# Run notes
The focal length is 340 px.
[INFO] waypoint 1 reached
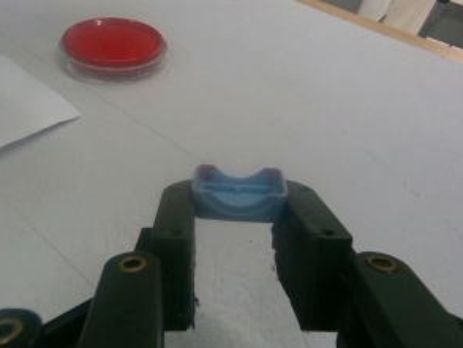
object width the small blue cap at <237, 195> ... 1.0 cm.
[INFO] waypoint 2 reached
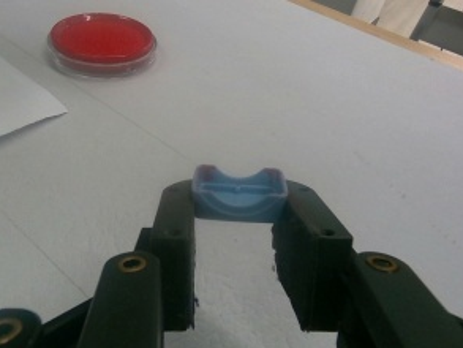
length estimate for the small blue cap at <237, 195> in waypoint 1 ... 2.2 cm.
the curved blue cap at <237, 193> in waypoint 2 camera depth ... 8.1 cm.
